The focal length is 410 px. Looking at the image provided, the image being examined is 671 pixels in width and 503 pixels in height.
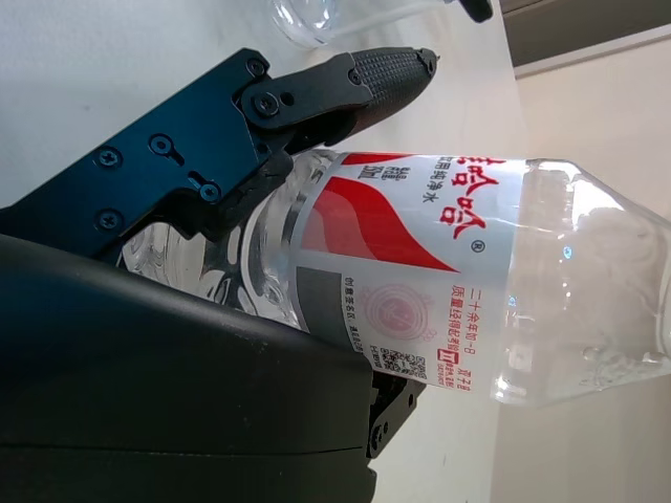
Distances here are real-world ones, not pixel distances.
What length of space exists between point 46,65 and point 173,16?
5.9cm

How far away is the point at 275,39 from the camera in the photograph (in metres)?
0.222

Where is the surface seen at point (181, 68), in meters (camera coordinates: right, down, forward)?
(-0.069, -0.078, 0.174)

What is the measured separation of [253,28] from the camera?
20.8cm

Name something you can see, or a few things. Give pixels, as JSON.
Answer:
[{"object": "label", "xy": [419, 262]}]

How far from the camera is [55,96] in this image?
0.442 ft

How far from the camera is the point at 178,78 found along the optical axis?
173mm

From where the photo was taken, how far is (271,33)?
0.218m

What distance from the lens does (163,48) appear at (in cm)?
16.7

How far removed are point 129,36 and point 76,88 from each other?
32mm

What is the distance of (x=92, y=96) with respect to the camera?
5.69 inches

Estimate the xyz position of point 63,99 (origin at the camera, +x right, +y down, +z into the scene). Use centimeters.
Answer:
(-9.4, -5.2, 13.7)

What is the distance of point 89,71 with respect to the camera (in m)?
0.143
